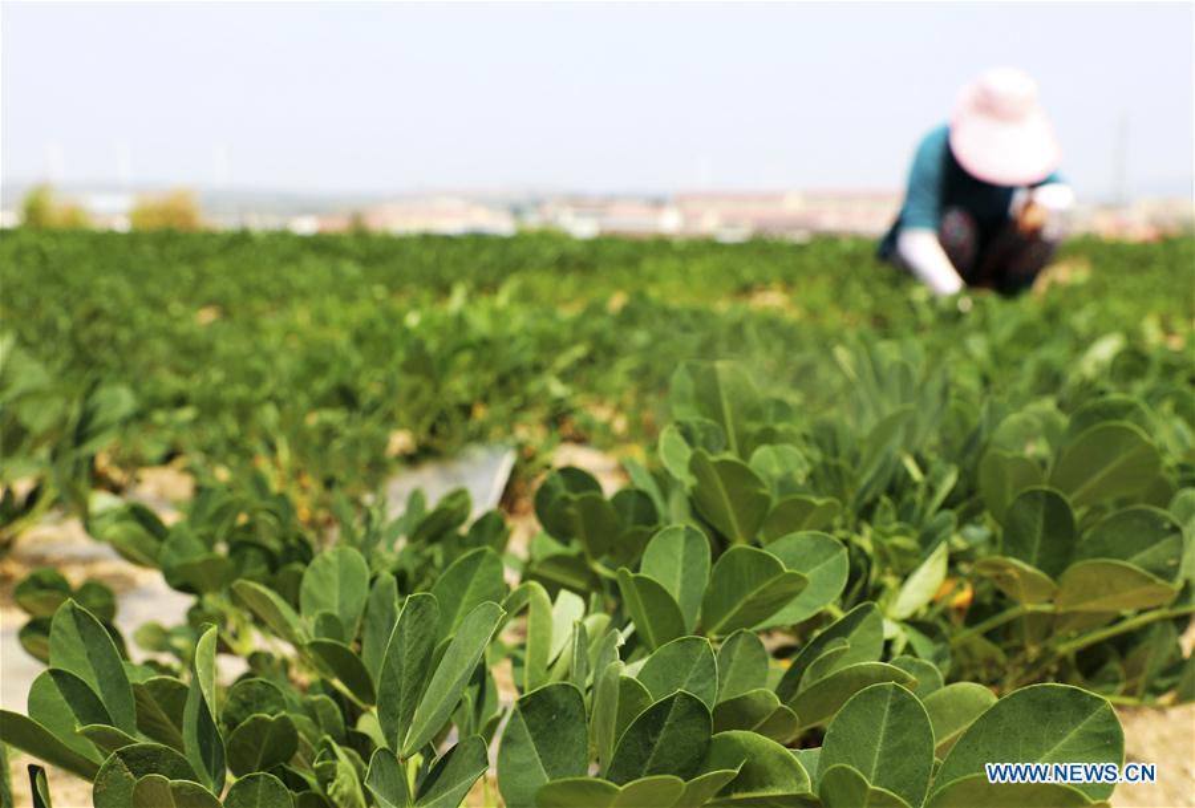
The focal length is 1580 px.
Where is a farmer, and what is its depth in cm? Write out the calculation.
Location: (983, 193)
Endpoints: (948, 293), (1025, 73)
Size in the image = sqrt((1025 - 948)**2 + (293 - 73)**2) = 233 px
True size ~ 65.0 cm
Distance from the camera = focal length * true size / size in the image = 1580 * 65.0 / 233 = 440.8 cm
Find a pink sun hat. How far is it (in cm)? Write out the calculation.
Location: (1004, 130)
Endpoints: (983, 74), (1025, 185)
Size in the image = sqrt((1025 - 983)**2 + (185 - 74)**2) = 119 px
True size ~ 31.5 cm
Distance from the camera = focal length * true size / size in the image = 1580 * 31.5 / 119 = 418.2 cm
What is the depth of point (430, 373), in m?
3.01
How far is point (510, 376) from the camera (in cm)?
317.3
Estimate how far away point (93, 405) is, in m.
2.66
